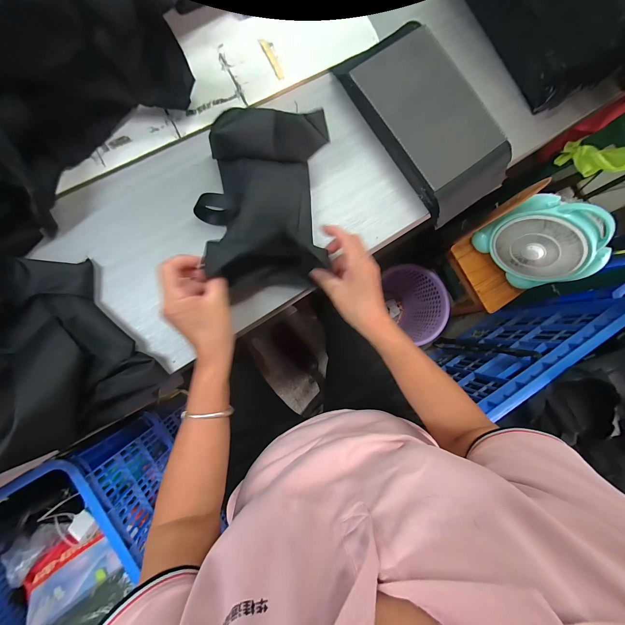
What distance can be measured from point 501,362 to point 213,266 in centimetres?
80.8

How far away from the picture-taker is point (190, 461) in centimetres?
32.6

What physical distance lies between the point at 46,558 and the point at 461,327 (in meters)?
1.45

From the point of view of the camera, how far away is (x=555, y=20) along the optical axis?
37.6 cm

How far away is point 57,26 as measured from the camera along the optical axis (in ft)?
0.88

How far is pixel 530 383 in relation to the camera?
60.8cm

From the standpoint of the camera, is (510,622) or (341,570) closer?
(510,622)

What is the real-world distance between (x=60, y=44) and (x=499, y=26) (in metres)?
0.61

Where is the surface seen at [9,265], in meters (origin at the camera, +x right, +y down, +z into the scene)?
(-0.380, -0.058, 0.340)

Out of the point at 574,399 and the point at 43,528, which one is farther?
the point at 43,528

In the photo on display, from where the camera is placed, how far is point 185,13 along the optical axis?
0.41m

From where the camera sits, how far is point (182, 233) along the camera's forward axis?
1.374ft

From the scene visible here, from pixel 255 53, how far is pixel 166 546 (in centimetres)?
66.8

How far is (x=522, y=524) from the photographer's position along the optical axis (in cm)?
18.3

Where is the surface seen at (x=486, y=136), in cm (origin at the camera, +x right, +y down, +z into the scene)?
(27.2, -27.5, 42.4)

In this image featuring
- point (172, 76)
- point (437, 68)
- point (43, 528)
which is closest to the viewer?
point (172, 76)

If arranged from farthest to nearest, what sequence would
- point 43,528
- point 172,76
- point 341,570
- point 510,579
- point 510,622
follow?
point 43,528
point 172,76
point 341,570
point 510,579
point 510,622

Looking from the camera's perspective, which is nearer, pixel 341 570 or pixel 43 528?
pixel 341 570

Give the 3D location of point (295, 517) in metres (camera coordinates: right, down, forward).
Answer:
(-0.015, 0.181, 0.239)

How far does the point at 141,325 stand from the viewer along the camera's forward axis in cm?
39.7

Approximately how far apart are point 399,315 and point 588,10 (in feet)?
2.93

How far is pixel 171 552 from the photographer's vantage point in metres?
0.28

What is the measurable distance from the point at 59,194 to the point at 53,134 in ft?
0.25
